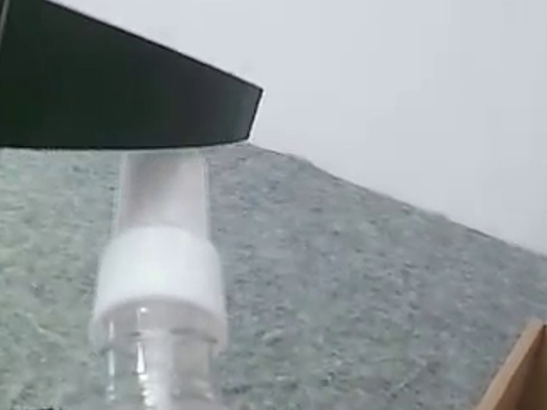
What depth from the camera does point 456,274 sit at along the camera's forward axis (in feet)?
1.416

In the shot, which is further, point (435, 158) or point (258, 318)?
point (435, 158)

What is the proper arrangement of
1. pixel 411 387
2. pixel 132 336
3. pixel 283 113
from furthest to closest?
pixel 283 113 → pixel 411 387 → pixel 132 336

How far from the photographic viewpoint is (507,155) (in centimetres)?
46.0

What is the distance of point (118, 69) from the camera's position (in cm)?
12.6

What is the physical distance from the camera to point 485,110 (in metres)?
0.460

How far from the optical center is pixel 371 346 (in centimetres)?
36.3

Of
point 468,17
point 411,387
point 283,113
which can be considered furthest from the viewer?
point 283,113

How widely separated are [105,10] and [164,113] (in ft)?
1.650

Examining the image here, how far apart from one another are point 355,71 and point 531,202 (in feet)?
0.438

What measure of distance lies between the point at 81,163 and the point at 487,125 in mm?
254

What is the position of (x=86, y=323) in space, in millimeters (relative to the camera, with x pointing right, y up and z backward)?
(-88, -56, -349)

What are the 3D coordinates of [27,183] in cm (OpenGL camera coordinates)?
(-15.3, 1.4, -46.5)

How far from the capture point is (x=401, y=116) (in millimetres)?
490

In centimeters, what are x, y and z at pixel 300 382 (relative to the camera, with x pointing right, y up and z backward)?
(1.2, -7.8, -33.2)

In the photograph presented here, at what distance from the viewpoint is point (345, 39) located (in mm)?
497

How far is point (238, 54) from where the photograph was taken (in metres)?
0.547

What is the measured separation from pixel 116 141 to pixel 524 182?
37.0 cm

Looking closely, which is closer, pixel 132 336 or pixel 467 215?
pixel 132 336

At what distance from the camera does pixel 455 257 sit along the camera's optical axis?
44.7 cm

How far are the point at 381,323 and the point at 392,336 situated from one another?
11 mm

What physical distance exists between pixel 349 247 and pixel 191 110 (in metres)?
0.306

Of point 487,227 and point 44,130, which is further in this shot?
point 487,227
